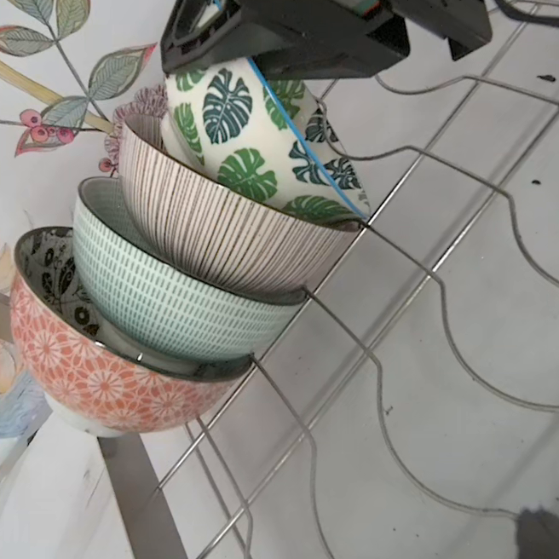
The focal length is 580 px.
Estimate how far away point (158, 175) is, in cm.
21.8
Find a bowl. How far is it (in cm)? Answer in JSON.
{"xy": [182, 315], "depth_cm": 21.6}
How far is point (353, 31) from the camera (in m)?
0.166
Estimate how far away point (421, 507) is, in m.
0.223
